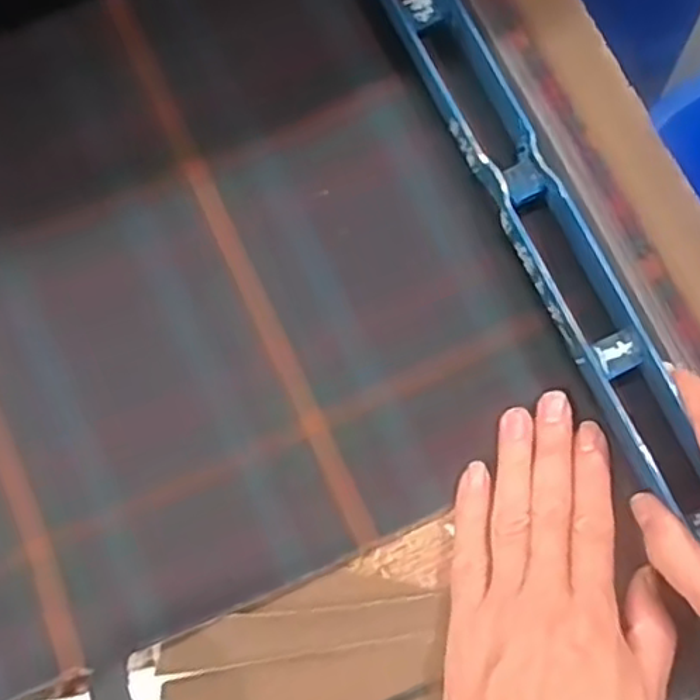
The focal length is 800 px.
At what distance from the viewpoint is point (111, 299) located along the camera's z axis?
0.432m

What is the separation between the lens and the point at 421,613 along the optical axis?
0.384m

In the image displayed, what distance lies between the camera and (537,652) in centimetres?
33.9

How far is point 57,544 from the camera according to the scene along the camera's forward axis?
40.5 cm

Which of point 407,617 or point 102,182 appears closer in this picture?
point 407,617

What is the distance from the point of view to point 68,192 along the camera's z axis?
44.8cm

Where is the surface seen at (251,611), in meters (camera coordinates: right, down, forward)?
(-0.042, 0.120, 0.384)

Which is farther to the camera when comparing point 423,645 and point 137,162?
point 137,162

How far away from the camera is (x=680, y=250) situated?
39.8 cm

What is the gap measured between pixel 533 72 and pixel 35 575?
0.354 metres

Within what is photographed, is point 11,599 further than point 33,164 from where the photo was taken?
No

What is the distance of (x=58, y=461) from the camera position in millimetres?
415

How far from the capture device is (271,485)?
397 mm

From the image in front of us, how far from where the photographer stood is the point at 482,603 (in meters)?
0.365

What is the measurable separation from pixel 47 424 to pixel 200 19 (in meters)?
0.230

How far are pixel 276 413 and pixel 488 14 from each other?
248 millimetres

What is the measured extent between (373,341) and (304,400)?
0.045m

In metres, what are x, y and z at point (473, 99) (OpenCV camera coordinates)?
(0.068, -0.136, 0.421)

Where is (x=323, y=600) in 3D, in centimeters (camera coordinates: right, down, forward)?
(-1.0, 11.7, 38.7)

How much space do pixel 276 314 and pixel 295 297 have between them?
0.49 inches

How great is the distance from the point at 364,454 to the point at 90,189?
0.663 feet
